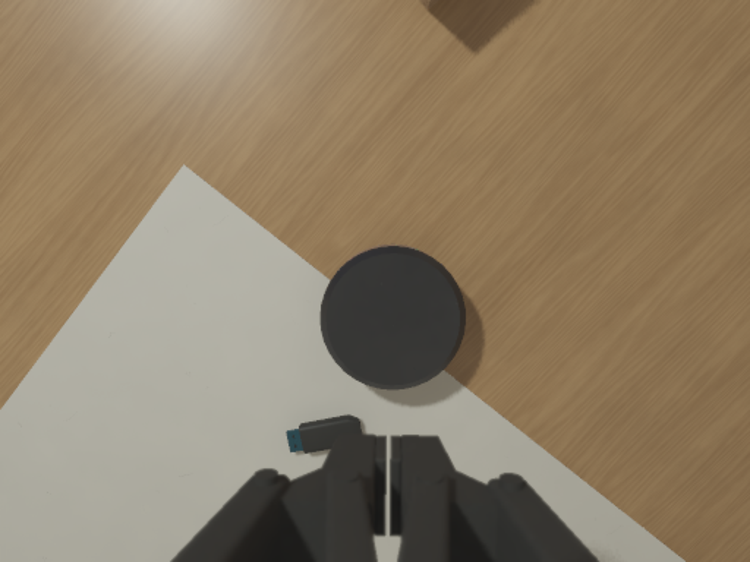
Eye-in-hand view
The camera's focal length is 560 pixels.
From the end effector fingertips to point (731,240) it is 315 millimeters.
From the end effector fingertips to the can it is 187 millimeters.
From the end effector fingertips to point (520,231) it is 245 millimeters.
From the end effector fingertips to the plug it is 229 millimeters.
